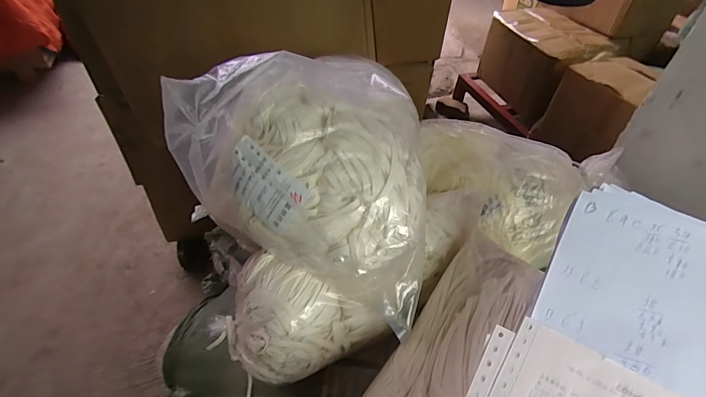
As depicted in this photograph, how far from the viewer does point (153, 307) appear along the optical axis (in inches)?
55.76

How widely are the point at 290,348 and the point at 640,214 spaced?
361 mm

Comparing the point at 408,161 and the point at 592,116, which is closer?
the point at 408,161

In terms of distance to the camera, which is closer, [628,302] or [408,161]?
[628,302]

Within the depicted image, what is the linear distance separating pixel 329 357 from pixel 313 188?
20.5 cm

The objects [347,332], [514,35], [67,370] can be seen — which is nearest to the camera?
[347,332]

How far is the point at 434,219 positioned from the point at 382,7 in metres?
1.01

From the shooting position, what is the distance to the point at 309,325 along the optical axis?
16.29 inches

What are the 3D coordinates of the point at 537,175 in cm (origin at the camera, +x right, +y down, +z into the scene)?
(32.2, -4.0, 64.9)

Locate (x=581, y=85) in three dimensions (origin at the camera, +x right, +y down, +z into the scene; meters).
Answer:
(0.896, -0.442, 1.457)

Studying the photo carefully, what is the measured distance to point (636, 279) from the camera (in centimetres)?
30.3

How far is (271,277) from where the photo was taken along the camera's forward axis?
0.43 meters

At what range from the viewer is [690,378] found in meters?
0.26

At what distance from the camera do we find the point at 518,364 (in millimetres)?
291

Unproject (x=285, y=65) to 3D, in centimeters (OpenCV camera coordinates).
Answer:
(-7.2, -14.3, 39.8)

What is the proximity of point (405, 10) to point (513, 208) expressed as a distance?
0.93 meters

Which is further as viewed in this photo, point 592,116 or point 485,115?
point 485,115

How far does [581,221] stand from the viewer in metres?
0.33

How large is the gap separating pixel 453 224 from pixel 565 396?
0.24m

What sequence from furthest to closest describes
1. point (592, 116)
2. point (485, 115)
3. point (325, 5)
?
point (485, 115)
point (592, 116)
point (325, 5)

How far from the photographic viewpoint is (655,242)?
1.017ft

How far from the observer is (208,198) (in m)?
0.49

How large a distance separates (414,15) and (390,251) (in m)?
1.16
